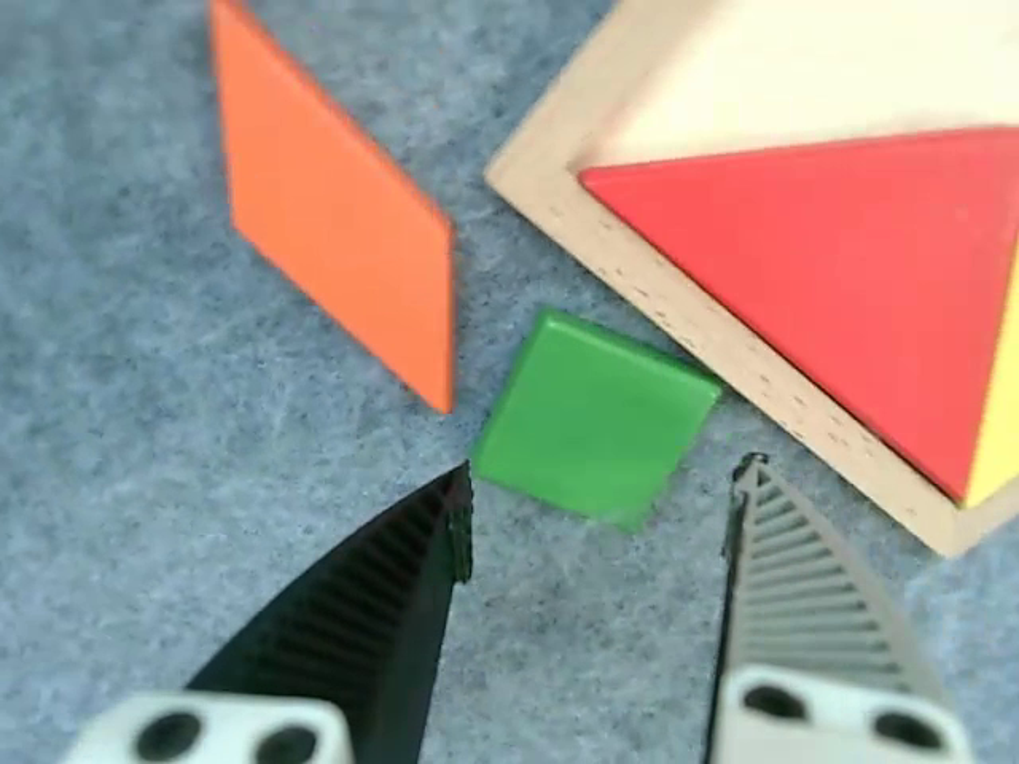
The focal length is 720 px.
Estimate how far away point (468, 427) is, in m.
0.143
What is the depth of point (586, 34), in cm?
11.3
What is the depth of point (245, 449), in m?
0.146
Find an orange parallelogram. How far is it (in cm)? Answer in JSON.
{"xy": [327, 198], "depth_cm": 11.5}
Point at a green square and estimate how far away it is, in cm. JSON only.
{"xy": [593, 417], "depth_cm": 13.3}
